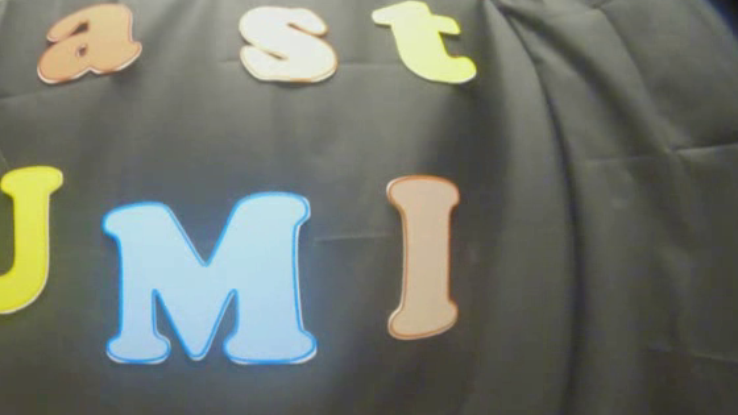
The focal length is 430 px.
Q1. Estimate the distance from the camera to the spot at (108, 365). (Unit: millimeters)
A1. 545

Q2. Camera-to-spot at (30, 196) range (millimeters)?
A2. 597

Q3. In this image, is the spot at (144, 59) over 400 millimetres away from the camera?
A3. Yep.

